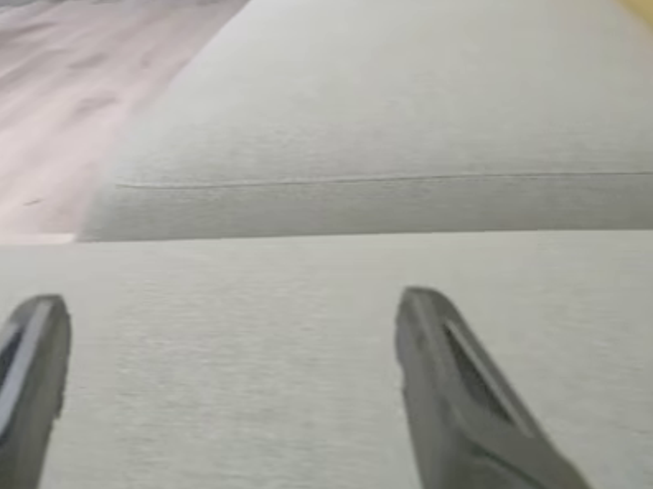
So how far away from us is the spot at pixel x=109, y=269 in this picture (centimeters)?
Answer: I'd say 43.4 cm.
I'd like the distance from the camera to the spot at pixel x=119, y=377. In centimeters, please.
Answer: It's roughly 32.4 cm from the lens.
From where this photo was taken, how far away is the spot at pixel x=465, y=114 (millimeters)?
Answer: 687 mm or so.
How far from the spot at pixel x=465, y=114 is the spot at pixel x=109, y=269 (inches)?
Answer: Close to 14.3 in.
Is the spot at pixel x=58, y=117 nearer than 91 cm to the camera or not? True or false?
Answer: False
